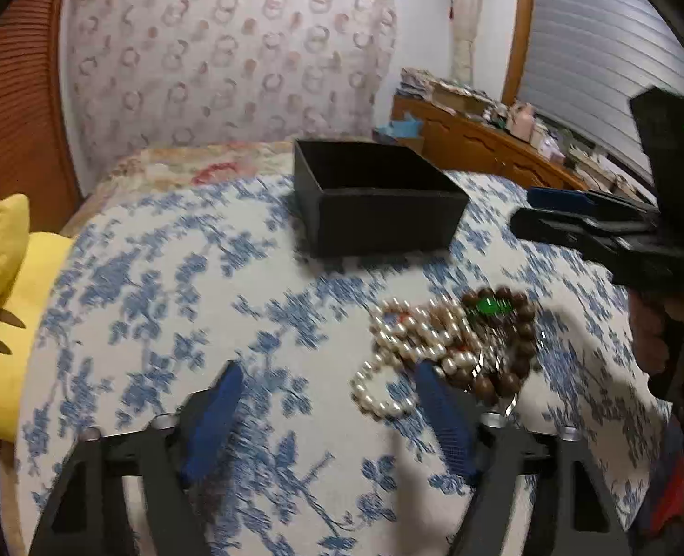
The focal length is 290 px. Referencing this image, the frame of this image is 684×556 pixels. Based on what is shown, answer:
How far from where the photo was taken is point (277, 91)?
164.3cm

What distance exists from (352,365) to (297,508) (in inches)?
3.30

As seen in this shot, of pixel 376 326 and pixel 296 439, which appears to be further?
pixel 376 326

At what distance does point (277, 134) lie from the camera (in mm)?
1867

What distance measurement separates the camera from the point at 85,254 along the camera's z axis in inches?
7.57

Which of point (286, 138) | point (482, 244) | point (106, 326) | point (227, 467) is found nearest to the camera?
point (227, 467)

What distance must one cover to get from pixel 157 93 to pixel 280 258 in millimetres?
1967

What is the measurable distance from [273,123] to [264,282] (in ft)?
6.54

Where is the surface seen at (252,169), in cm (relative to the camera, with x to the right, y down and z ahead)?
(-34.1, -42.1, 101.3)

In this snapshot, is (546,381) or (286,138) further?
(286,138)

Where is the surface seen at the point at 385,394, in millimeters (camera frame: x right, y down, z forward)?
(24, 62, 144)

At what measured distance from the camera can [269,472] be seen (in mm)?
106

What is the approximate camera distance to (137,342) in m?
0.14

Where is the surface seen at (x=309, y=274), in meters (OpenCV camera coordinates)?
(-0.023, -0.002, 0.206)

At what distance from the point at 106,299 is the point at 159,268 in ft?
0.17

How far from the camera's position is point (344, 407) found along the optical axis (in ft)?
0.45

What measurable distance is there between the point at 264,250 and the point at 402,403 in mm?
153

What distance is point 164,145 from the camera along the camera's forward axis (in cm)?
154.5

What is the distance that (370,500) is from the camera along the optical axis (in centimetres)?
10.1

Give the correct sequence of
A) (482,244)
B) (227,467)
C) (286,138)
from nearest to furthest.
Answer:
(227,467) < (482,244) < (286,138)

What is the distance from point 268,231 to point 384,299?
0.381 feet

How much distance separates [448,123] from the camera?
1559 millimetres

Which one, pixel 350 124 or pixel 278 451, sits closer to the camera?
pixel 278 451
